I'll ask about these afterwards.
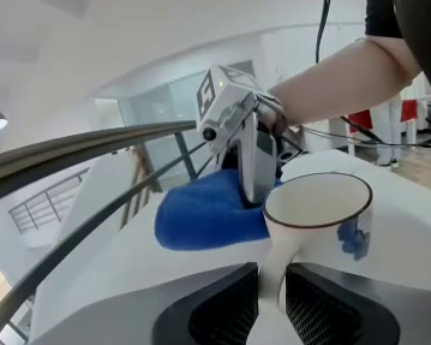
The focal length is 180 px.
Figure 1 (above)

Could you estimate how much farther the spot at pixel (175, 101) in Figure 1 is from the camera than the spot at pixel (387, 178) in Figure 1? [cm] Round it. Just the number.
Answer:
467
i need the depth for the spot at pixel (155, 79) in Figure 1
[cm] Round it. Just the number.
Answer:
449
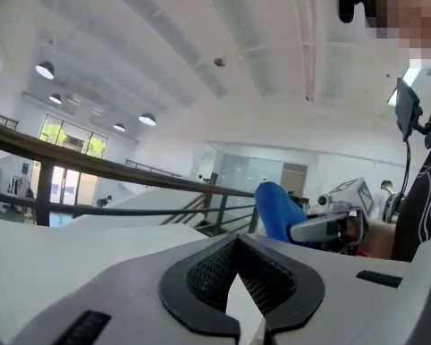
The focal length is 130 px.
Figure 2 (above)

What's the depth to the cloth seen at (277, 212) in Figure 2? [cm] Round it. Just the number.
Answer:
17
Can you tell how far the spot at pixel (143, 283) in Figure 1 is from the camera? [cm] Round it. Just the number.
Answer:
24
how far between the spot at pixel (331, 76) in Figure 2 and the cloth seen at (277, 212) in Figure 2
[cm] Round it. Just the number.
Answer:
345
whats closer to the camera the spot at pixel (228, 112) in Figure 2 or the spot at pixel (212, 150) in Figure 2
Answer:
spot at pixel (228, 112) in Figure 2
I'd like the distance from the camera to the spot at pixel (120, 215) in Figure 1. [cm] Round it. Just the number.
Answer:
260
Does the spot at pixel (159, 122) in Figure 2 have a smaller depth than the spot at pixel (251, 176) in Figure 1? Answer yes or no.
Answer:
No
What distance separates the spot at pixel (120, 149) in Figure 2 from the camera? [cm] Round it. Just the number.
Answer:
646
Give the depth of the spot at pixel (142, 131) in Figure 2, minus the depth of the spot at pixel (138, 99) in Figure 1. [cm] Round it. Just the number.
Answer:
158
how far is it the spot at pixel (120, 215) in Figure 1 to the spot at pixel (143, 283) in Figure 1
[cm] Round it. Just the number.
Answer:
271
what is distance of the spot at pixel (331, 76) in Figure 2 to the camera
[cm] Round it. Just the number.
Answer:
179
